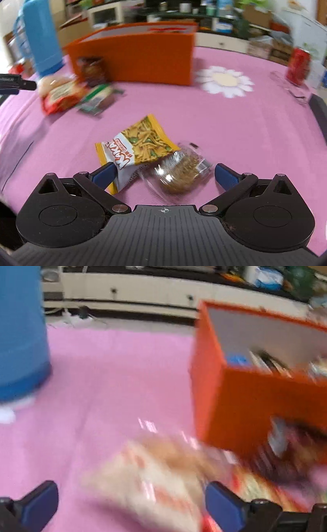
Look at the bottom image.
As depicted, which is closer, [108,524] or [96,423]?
[108,524]

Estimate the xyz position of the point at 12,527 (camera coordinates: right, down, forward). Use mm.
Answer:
(-44, 38, 71)

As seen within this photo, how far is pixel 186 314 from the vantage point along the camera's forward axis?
1528 millimetres

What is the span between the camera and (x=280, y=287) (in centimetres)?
145.5

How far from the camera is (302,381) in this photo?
0.698 ft

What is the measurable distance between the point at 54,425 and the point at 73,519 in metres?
0.114

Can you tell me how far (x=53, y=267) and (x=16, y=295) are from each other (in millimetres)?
1474

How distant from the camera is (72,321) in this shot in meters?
1.425

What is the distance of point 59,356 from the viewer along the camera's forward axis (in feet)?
1.314

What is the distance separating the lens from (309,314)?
1.489 metres

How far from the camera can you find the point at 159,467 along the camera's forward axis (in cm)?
19.2

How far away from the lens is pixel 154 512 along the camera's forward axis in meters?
0.177

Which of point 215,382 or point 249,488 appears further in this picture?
point 215,382

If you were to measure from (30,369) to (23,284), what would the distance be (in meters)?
0.099

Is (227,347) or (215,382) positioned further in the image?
(227,347)

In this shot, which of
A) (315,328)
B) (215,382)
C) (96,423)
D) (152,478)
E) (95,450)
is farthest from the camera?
(315,328)

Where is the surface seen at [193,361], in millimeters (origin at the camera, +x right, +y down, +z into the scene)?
(40, -49, 380)

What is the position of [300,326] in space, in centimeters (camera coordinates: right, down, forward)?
(18.8, -10.0, 35.5)

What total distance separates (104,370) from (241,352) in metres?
0.186

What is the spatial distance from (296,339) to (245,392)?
0.656 feet

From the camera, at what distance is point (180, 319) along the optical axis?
5.236ft

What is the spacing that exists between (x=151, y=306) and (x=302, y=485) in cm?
139.6

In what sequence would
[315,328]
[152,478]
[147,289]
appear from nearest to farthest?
[152,478] < [315,328] < [147,289]
